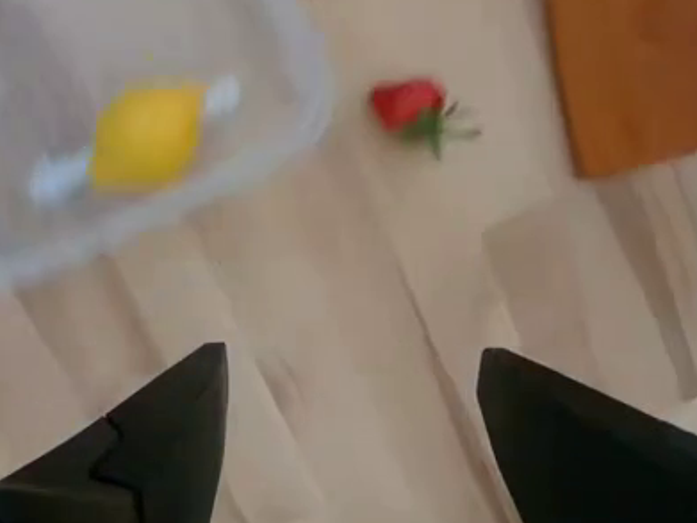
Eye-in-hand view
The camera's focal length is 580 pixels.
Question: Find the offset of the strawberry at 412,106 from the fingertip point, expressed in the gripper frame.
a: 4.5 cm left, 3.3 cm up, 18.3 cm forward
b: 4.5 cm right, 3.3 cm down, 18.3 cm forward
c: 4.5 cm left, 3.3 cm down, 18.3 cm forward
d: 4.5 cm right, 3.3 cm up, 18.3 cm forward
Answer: d

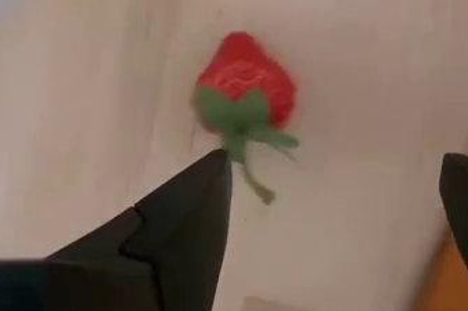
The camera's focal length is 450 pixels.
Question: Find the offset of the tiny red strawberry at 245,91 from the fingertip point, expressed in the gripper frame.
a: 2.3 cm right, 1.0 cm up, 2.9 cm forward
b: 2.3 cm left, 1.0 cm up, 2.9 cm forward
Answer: b

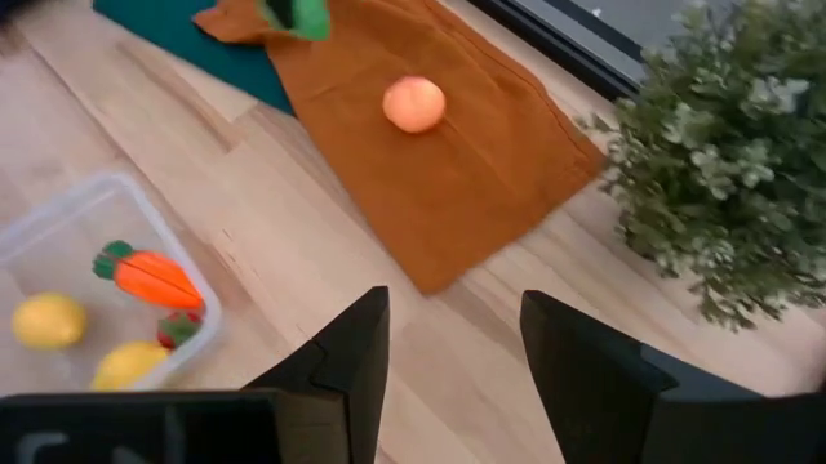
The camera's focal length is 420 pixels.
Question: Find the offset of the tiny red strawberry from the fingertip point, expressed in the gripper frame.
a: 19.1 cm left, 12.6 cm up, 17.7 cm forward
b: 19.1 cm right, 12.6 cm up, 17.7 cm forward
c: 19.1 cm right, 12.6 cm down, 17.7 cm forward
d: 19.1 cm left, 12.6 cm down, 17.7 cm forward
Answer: d

